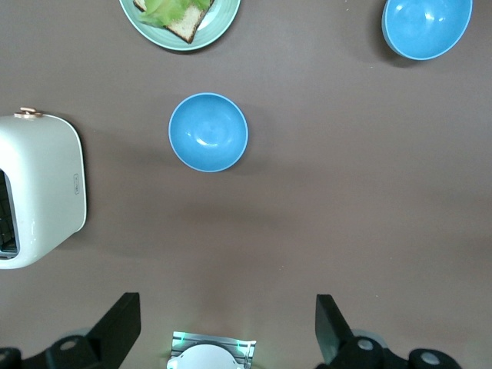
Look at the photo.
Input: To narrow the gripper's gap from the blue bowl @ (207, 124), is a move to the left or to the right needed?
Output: left
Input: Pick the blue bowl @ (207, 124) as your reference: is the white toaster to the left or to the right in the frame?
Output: left
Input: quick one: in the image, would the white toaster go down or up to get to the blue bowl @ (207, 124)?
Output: up
